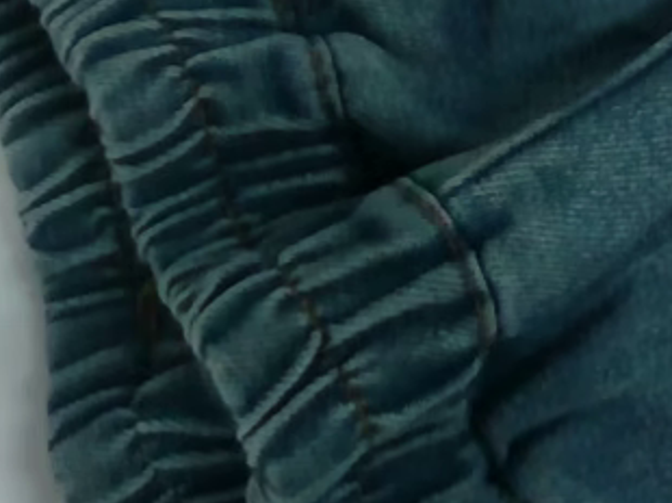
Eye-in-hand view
Q: the depth at the point at 248,126? Answer in inches. Round it.
A: 9 inches.
Q: The point at 256,207 from the point at 365,146, distance? Answer in inches. Round it.
A: 1 inch.
Q: How far away from the viewer does the point at 501,224 sit? Answer in inches. Round it.
A: 9 inches.
Q: What's the distance to the point at 24,198 from the camera position? Answer in inches. Round it.
A: 9 inches.
Q: What depth does the camera see the point at 365,146 at? Answer in inches. Round it.
A: 10 inches.
